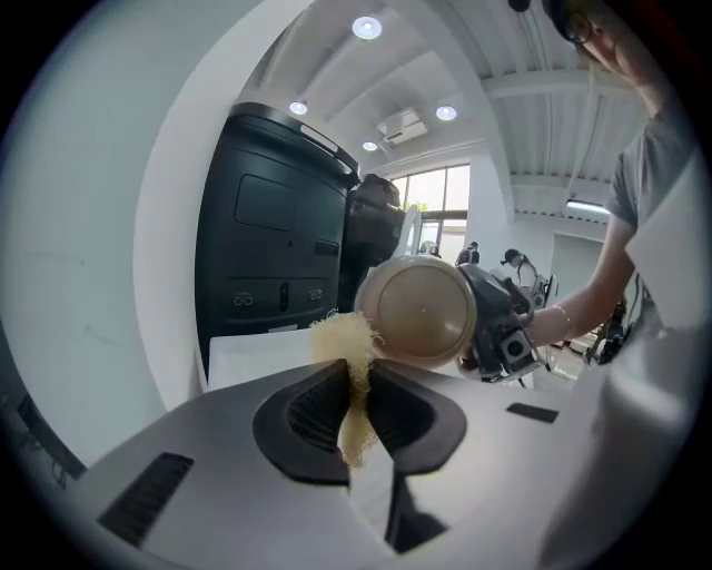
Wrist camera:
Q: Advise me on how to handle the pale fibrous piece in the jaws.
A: Keep a firm but gentle grip on its narrow middle so that it neither slips out nor gets torn.
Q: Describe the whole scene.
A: A gripper in the foreground holds a pale, fibrous scrubber-like piece next to a round beige object, which is near a second dark device at a person's hand. A large dark cabinet-like unit stands behind them on the left, beside a pale wall. The room has a white ceiling with round lights, a bright window, and other people in the background.
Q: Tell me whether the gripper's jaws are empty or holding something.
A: The jaws are holding a pale yellow, fibrous piece of material.
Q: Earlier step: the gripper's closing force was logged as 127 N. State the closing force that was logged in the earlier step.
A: The logged closing force was 127 N.
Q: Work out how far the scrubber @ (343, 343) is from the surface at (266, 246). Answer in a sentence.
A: The actual distance between the scrubber @ (343, 343) and the surface at (266, 246) is close to 15.5 in.
